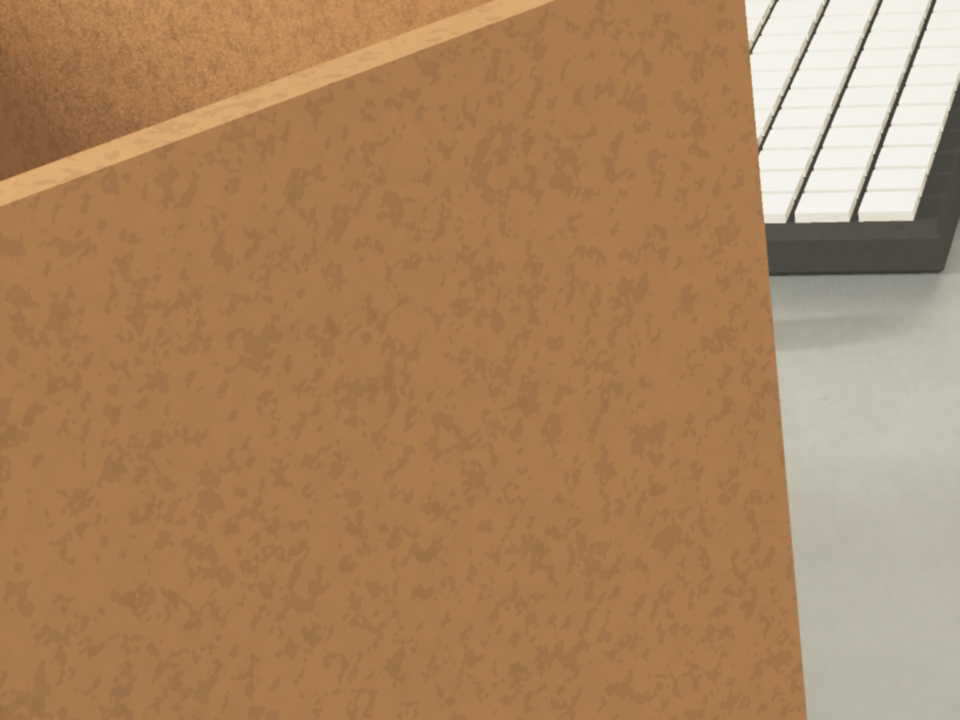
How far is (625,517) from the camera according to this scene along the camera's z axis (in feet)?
1.879

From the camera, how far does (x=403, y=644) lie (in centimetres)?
54.5

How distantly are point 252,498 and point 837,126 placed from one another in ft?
1.896

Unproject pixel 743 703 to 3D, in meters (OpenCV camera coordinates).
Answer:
(0.047, 0.062, 0.604)

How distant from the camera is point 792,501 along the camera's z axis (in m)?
0.861

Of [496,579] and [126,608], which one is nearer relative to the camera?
[126,608]

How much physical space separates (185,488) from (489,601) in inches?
2.73

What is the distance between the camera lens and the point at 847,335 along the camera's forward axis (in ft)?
3.134

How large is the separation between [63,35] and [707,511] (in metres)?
0.207

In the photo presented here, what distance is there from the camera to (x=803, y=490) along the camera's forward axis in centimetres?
86.6

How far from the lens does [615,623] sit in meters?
0.577

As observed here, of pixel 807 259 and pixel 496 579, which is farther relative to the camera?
pixel 807 259

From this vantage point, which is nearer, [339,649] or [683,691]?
[339,649]

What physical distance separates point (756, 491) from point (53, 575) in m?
0.148

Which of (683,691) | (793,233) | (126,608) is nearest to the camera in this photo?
(126,608)

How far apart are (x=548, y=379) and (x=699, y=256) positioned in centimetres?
3.7

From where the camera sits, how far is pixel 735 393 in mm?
584

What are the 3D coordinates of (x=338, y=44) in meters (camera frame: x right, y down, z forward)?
(-0.027, -0.060, 0.641)

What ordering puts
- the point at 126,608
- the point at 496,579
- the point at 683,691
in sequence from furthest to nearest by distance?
the point at 683,691 > the point at 496,579 > the point at 126,608

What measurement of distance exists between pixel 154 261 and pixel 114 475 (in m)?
0.033

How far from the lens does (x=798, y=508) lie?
2.811ft

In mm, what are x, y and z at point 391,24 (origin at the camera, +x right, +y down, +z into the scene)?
(-16, -62, 626)

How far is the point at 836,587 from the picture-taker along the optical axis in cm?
81.5
